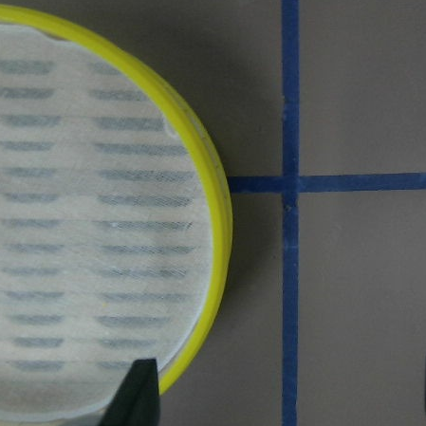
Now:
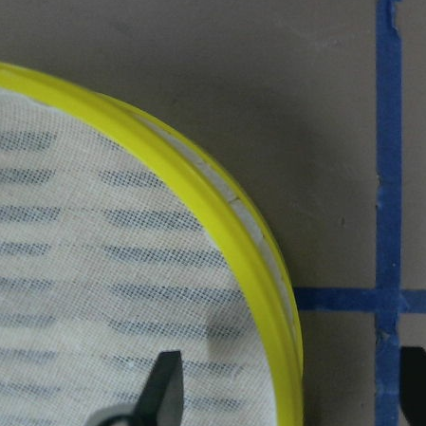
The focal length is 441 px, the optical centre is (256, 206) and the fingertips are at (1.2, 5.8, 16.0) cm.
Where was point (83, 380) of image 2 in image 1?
[80, 238]
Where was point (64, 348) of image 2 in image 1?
[66, 216]
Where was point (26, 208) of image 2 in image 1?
[35, 116]
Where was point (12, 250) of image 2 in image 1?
[26, 147]
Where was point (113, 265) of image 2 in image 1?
[100, 156]
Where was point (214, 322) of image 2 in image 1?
[171, 193]
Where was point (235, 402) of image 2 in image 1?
[187, 248]
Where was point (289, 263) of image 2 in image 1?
[223, 159]
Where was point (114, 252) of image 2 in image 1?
[100, 147]
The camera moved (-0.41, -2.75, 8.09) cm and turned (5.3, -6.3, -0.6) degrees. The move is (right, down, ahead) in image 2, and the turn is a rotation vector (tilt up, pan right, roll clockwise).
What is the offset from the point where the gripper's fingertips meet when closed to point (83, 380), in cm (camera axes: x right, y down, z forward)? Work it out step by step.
In image 1: (80, 238)
Lens distortion: small
Corrected for the turn = (80, 238) rotated by (-5.3, 6.3, 0.6) degrees = (132, 276)
Shift in y = 276 - 380 = -104 px
Pixels from centre = 276 - 206 = 70 px
Depth = (focal length * move down - pixels from centre * move ahead) / shift = (441 * (-2.75) - 70 * 8.09) / (-104) = (-1212.75 - 566.3) / (-104) = -1779.05 / (-104) = 17.1 cm
Right of the camera = (x - centre x) * depth / focal length = (83 - 256) * 17.1 / 441 = -6.7 cm
Down from the camera = (y - centre y) * depth / focal length = (380 - 206) * 17.1 / 441 = 6.7 cm
Offset = (right, down, depth) - fingertips = (-6.7, 6.7, 17.1) - (1.2, 5.8, 16.0) = (-7.9, 0.9, 1.1) cm
Between the fingers? no
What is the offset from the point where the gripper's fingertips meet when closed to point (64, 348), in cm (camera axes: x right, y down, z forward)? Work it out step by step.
In image 1: (66, 216)
Lens distortion: small
Corrected for the turn = (66, 216) rotated by (-5.3, 6.3, 0.6) degrees = (120, 254)
Shift in y = 254 - 348 = -94 px
Pixels from centre = 254 - 206 = 48 px
Depth = (focal length * move down - pixels from centre * move ahead) / shift = (441 * (-2.75) - 48 * 8.09) / (-94) = (-1212.75 - 388.32) / (-94) = -1601.07 / (-94) = 17.0 cm
Right of the camera = (x - centre x) * depth / focal length = (64 - 256) * 17.0 / 441 = -7.4 cm
Down from the camera = (y - centre y) * depth / focal length = (348 - 206) * 17.0 / 441 = 5.5 cm
Offset = (right, down, depth) - fingertips = (-7.4, 5.5, 17.0) - (1.2, 5.8, 16.0) = (-8.6, -0.3, 1.0) cm
Between the fingers? no
